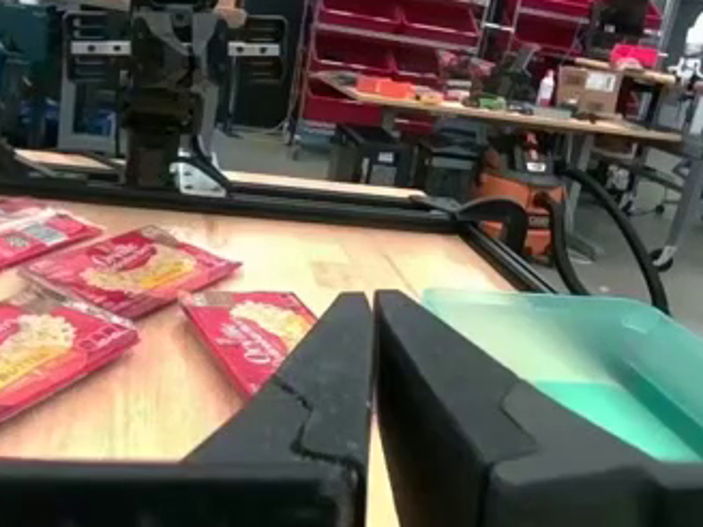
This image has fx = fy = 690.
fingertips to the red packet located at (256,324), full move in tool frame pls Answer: 4.2 cm left; 20.2 cm down; 33.7 cm forward
